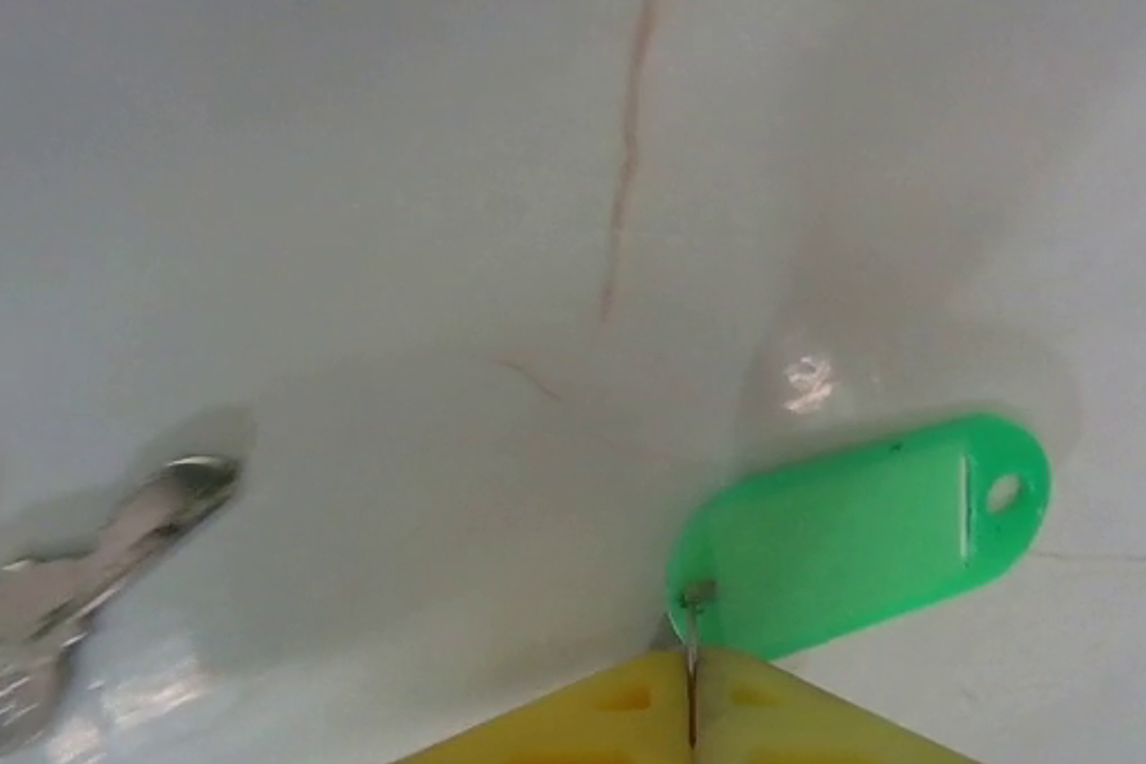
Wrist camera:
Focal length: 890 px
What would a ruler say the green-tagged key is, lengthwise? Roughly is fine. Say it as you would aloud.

Two inches.

